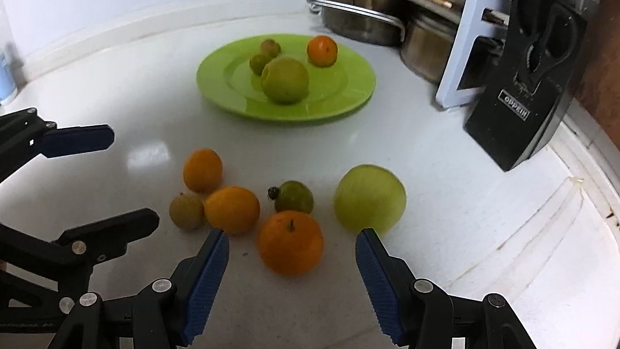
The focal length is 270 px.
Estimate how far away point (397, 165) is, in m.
0.234
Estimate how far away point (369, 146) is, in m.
0.250
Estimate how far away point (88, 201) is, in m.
0.189
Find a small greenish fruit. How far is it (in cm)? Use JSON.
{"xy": [291, 196], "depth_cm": 17.9}
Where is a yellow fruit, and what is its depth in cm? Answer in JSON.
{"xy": [231, 208], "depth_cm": 16.6}
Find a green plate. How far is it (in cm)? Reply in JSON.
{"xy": [226, 80], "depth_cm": 30.7}
